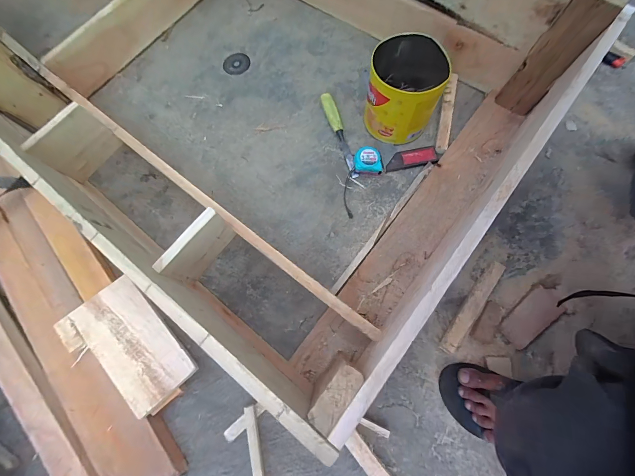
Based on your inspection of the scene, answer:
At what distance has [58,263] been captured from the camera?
2.003 feet

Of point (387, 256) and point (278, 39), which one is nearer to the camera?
point (387, 256)

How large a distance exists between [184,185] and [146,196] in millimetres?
196

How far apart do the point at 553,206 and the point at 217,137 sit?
777 mm

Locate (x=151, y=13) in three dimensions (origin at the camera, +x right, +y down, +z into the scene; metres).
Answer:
(-0.431, -0.582, 0.764)

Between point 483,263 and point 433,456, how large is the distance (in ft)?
1.212

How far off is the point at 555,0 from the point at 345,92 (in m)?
0.412

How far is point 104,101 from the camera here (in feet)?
2.491

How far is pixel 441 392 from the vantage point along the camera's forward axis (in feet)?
1.763

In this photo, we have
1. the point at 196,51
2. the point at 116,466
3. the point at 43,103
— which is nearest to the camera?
the point at 116,466

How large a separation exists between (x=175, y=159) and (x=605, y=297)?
95.3 cm

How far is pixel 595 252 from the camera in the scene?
1.952ft

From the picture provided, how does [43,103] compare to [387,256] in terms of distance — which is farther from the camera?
[43,103]

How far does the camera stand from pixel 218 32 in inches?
31.62

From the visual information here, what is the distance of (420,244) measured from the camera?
0.592 meters

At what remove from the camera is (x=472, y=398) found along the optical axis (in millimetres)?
511

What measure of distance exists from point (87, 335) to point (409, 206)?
66.8 centimetres

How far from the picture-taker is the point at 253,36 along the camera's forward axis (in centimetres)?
80.5

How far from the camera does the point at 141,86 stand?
768mm

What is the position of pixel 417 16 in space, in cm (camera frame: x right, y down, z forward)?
(22.5, -49.7, 66.1)

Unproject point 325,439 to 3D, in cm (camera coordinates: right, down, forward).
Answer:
(0.9, 21.7, 31.7)

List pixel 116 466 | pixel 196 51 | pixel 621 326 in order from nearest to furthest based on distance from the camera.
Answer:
pixel 116 466 < pixel 621 326 < pixel 196 51

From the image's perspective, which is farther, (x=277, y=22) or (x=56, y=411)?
(x=277, y=22)
